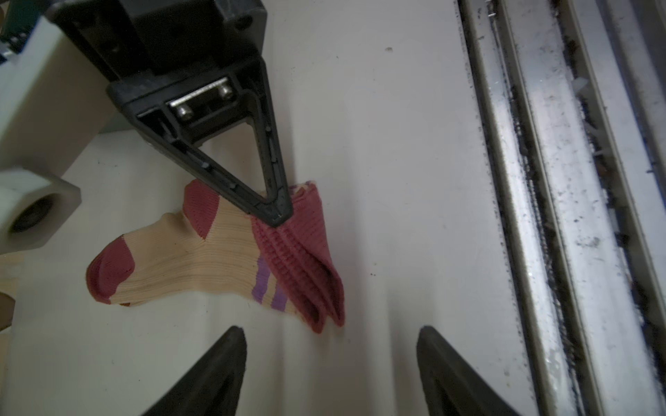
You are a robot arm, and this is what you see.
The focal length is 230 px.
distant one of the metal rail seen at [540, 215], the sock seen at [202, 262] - The sock.
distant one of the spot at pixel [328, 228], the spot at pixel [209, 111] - The spot at pixel [328, 228].
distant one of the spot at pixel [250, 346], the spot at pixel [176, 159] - The spot at pixel [250, 346].
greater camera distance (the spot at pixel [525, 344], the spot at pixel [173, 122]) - The spot at pixel [525, 344].
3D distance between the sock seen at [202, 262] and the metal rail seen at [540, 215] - 260 millimeters.
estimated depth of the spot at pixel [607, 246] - 115 millimeters.
